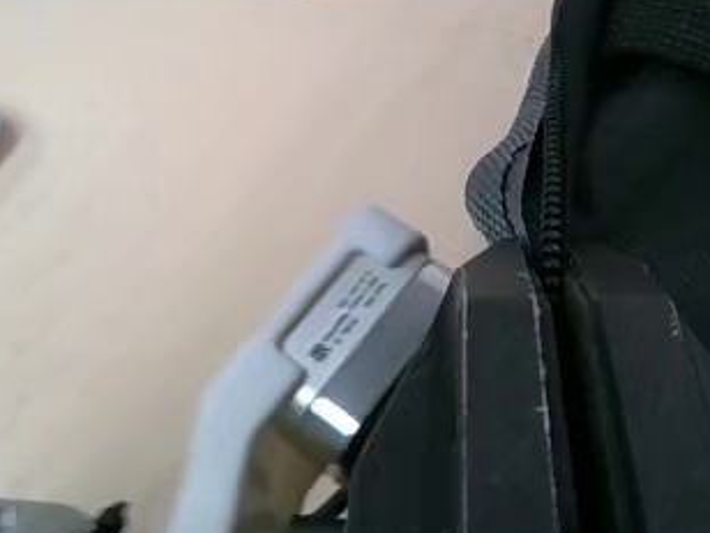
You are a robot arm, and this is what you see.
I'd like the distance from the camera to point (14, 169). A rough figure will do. 15 in
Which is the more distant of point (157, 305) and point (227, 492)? point (157, 305)
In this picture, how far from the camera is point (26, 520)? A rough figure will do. 7 in
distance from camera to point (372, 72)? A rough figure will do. 13 in
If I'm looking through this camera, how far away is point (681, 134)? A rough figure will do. 4 in
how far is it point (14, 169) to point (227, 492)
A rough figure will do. 10 in
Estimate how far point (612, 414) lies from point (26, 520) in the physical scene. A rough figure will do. 6 in
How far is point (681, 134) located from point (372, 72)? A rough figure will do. 9 in
